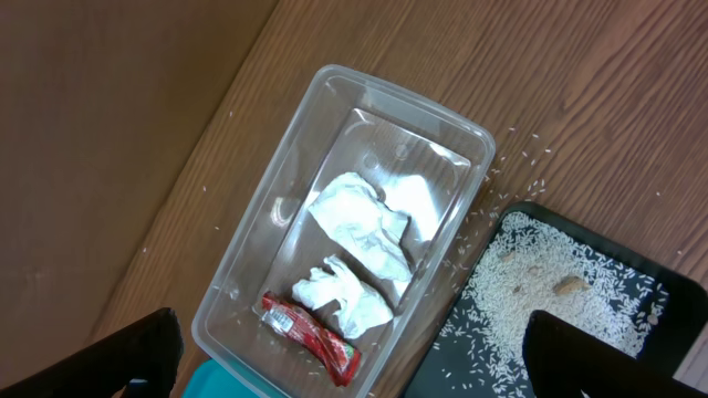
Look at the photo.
**Question:** Determine the distance from the spot at pixel (649, 307) to the spot at pixel (443, 310). (Unit: mm) Digits only.
**Answer:** 196

**Question:** What distance is there between the spot at pixel (464, 143) and the spot at pixel (663, 180) (mm)? Digits only.
**Answer:** 201

**Question:** Measure the straight-line distance from the spot at pixel (482, 207) to the spot at pixel (404, 103). (Unit: mm) Digits only.
**Answer:** 147

**Question:** How far from the camera would you say the spot at pixel (443, 310) is (mm)? Digits only.
**Answer:** 398

**Question:** Depth reading at the spot at pixel (404, 103) (mm)? Digits only.
**Answer:** 344

**Question:** Find the distance between the spot at pixel (446, 263) and the camera. (Unit: mm) Digits only.
**Answer:** 401

**Question:** Need depth of the spot at pixel (649, 307) from the camera. (Unit: mm) Digits only.
**Answer:** 344

**Question:** The spot at pixel (482, 207): less than 300 mm from camera? Return a boolean.
**Answer:** false

